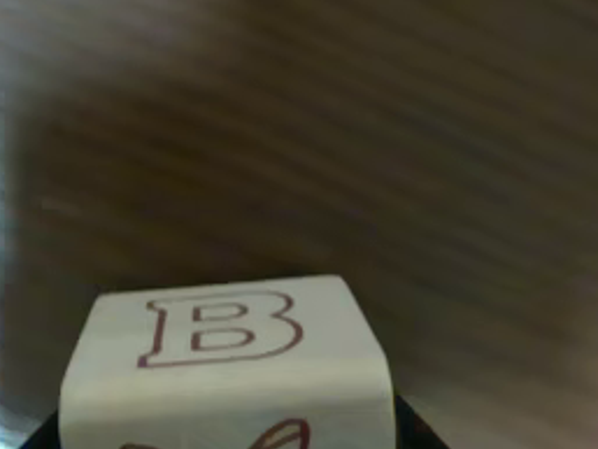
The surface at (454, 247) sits 10.2 cm from the camera.
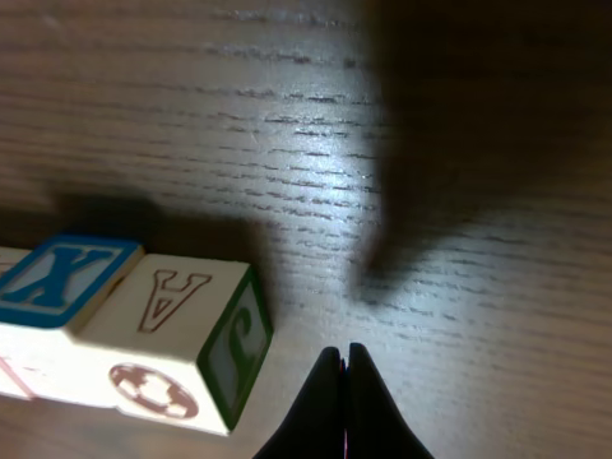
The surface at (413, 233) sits 8.4 cm from the camera.
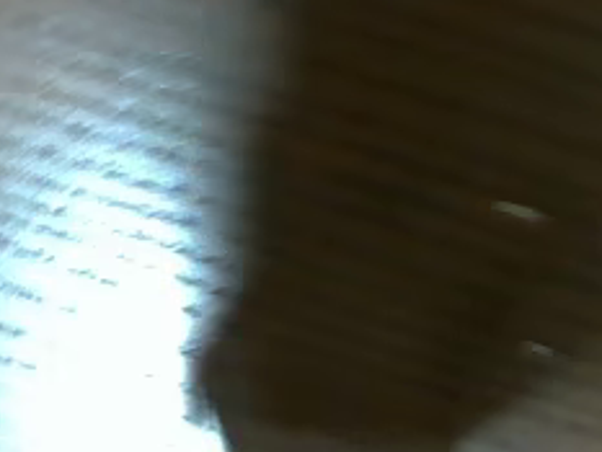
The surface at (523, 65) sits 9.2 cm from the camera.
